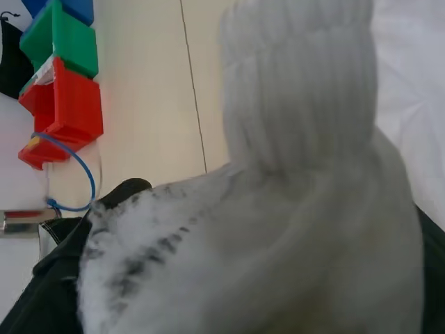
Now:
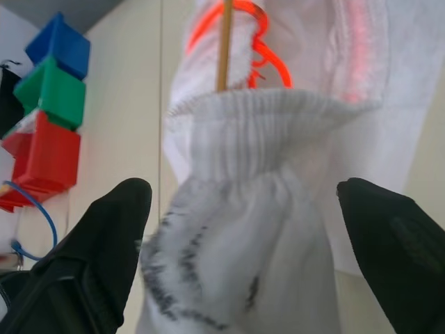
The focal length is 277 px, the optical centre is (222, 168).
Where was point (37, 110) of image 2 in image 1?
[52, 56]
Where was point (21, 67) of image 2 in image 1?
[20, 19]
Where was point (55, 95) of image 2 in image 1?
[67, 41]
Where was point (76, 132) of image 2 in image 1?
[94, 81]
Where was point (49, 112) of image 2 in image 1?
[65, 58]
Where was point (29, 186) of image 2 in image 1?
[59, 135]
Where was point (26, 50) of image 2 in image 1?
[22, 1]
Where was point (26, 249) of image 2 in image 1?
[63, 203]
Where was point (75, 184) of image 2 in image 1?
[102, 134]
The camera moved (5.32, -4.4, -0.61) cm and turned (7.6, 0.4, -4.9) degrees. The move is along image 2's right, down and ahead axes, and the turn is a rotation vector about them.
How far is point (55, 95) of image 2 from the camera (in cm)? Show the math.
Same point in image 1: (67, 41)
Lens distortion: small
With the camera's turn undone = (67, 41) rotated by (-7.6, -0.4, 4.9) degrees = (82, 71)
Parallax in x = 82 − 55 = 27 px
Pixels from centre = 82 − 222 = -140 px
Depth = (focal length × move right − pixels from centre × move ahead) / parallax = (277 × 5.32 − (-140) × (-0.61)) / 27 = (1473.64 − 85.4) / 27 = 1388.24 / 27 = 51.4 cm
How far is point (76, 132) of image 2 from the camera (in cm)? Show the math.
Same point in image 1: (94, 81)
Lens distortion: small
With the camera's turn undone = (94, 81) rotated by (-7.6, -0.4, 4.9) degrees = (102, 110)
Parallax in x = 102 − 76 = 26 px
Pixels from centre = 102 − 222 = -120 px
Depth = (focal length × move right − pixels from centre × move ahead) / parallax = (277 × 5.32 − (-120) × (-0.61)) / 26 = (1473.64 − 73.2) / 26 = 1400.44 / 26 = 53.9 cm
